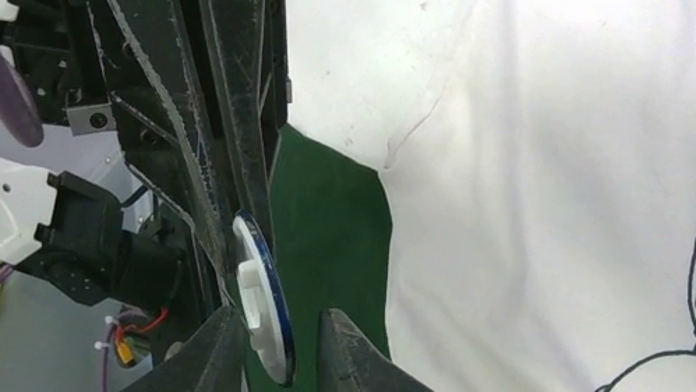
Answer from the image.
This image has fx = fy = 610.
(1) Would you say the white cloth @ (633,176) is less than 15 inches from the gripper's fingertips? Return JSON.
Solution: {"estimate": true}
